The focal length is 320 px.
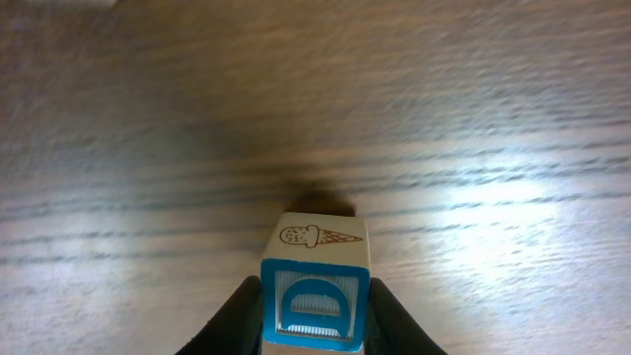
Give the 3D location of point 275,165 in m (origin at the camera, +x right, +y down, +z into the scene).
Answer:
(-0.013, -0.004, 0.107)

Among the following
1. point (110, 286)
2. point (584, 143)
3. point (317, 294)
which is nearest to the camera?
point (317, 294)

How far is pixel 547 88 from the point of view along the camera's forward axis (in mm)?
99

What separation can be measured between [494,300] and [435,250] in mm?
41

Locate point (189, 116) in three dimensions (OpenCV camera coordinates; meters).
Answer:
(-0.039, -0.019, 0.099)

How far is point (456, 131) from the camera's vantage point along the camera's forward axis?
10.4 centimetres

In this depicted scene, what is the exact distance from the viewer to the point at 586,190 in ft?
0.379

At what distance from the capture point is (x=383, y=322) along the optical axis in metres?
0.070

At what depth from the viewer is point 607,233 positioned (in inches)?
4.89

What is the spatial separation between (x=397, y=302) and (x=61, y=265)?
4.99 inches

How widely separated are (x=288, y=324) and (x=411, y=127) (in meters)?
0.070

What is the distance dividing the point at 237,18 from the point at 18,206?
0.101 metres

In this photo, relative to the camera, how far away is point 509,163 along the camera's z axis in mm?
110

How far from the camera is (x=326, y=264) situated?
0.273ft

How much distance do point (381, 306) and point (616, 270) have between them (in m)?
0.123

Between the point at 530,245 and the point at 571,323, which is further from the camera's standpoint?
the point at 571,323

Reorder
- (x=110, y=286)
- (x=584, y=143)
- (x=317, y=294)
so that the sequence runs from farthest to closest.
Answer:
(x=110, y=286), (x=584, y=143), (x=317, y=294)

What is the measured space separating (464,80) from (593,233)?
85mm

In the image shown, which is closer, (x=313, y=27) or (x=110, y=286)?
(x=313, y=27)

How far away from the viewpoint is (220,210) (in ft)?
0.375

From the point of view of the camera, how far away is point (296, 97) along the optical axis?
3.86 inches

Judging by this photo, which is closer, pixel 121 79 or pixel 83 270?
pixel 121 79

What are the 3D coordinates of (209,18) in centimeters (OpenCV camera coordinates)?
(-2.9, -4.4, 8.7)
